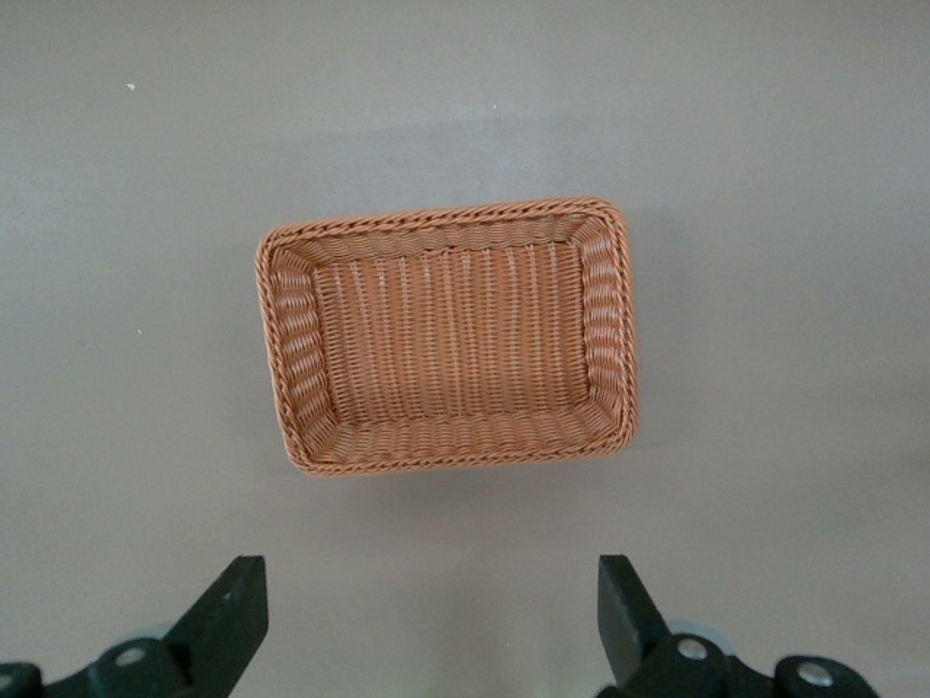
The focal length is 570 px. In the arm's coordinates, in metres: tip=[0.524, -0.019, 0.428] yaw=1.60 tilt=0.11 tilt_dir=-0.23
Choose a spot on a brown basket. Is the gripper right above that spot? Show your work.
Brown basket: pixel (454, 335)
Spot straight below the gripper: (471, 334)
Offset right in the image ≈ -0.018 m
Offset up in the image ≈ 0.000 m
Image right, in the arm's axes = (cos(yaw), sin(yaw)) = (cos(1.60), sin(1.60)) = (-0.029, 1.000)
Image up, in the arm's axes = (-sin(yaw), cos(yaw)) = (-1.000, -0.029)
Move = offset right · image right + offset up · image up = -0.018 · (-0.029, 1.000) + 0.000 · (-1.000, -0.029) = (0.001, -0.018) m
Goal = tip + move = (0.524, -0.019) + (0.001, -0.018) = (0.525, -0.037) m
Distance to move = √(0.001² + (-0.018)²) = 0.018 m
Lined up (within 0.02 m)? 0.018 < 0.02, so yes
